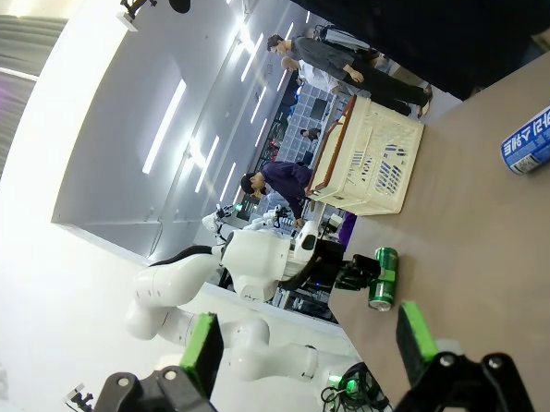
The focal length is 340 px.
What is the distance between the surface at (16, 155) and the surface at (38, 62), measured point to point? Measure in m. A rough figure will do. 1.0 meters
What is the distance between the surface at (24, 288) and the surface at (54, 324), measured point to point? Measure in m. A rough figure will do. 0.3 meters
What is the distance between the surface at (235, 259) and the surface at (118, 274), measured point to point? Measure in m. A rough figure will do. 1.0 meters
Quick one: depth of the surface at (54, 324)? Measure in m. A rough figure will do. 1.3 meters
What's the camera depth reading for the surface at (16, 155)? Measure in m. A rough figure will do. 1.6 meters
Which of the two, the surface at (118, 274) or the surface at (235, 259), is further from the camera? the surface at (118, 274)
